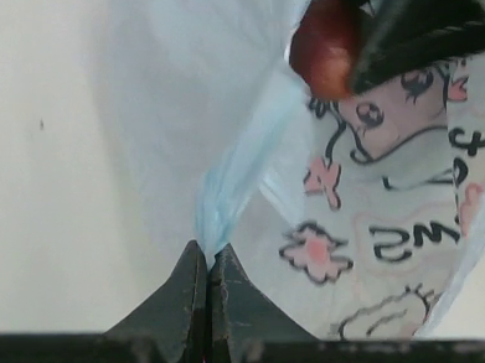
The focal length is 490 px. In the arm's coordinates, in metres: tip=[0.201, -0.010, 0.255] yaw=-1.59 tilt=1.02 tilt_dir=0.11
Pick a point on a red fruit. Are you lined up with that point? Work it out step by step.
Red fruit: pixel (325, 43)
Spot straight below the gripper: (278, 256)
Gap right in the image ≈ 0.040 m
Gap up in the image ≈ 0.119 m
Image right, in the arm's axes = (cos(yaw), sin(yaw)) = (cos(-1.59), sin(-1.59)) = (-0.019, -1.000)
Image up, in the arm's axes = (-sin(yaw), cos(yaw)) = (1.000, -0.019)
Move = gap right * image right + gap up * image up = 0.040 * (-0.019, -1.000) + 0.119 * (1.000, -0.019) = (0.118, -0.042) m
New position = tip + move = (0.201, -0.010) + (0.118, -0.042) = (0.319, -0.052) m
Distance to move = sqrt(0.118^2 + (-0.042)^2) = 0.125 m
Lined up (within 0.02 m)? 0.125 >= 0.02, so no
